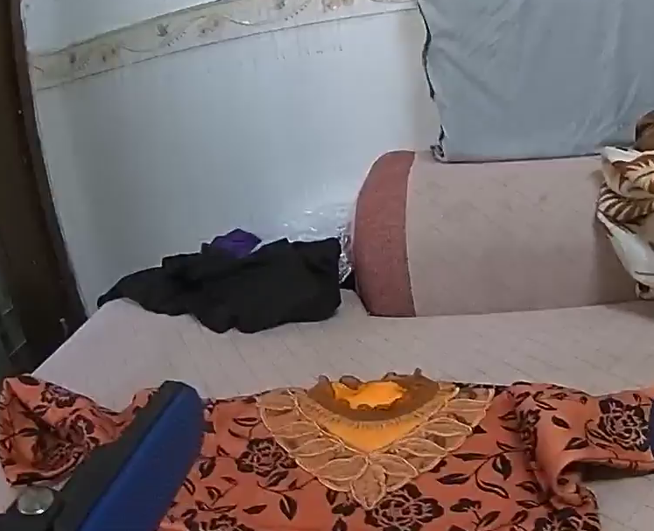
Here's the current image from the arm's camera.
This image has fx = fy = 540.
Input: What depth does the camera see pixel (559, 122) at in millimeters?
Output: approximately 868 millimeters
Input: What depth does the camera see pixel (530, 359) at in millimeters?
Output: approximately 676 millimeters
Input: What depth does the camera see pixel (385, 6) at in millimeters?
Output: approximately 995 millimeters
